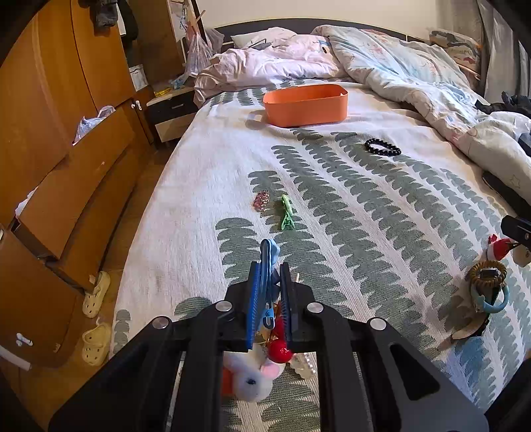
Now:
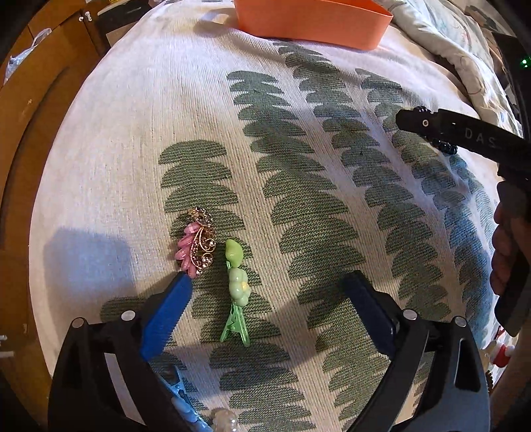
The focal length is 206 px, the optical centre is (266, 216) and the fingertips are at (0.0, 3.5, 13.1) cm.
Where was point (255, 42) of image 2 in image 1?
[281, 130]
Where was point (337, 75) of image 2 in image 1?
[322, 139]
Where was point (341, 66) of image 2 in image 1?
[323, 134]
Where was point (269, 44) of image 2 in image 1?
[288, 131]
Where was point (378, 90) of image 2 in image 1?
[344, 139]
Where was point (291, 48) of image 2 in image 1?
[299, 131]
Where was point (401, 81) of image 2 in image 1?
[360, 131]
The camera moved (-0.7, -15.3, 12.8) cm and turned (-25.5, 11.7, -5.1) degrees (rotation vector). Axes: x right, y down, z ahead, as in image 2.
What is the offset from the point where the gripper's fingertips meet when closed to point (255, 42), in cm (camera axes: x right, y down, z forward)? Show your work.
In image 1: (281, 130)
Lens distortion: too large to triangulate
Depth by eye ≈ 15.8 cm
Right of the camera ≈ -1.2 cm
Down from the camera ≈ -18.3 cm
Offset = (right, down, depth) − fingertips = (-1.2, -18.3, 15.8) − (0.0, 3.5, 13.1) = (-1.2, -21.8, 2.7) cm
Between the fingers? no
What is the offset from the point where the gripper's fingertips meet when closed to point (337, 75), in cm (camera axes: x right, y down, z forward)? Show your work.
In image 1: (322, 139)
Lens distortion: too large to triangulate
Depth by eye ≈ 15.1 cm
Right of the camera ≈ 6.6 cm
Down from the camera ≈ -13.2 cm
Offset = (right, down, depth) − fingertips = (6.6, -13.2, 15.1) − (0.0, 3.5, 13.1) = (6.6, -16.7, 2.0) cm
Between the fingers? no
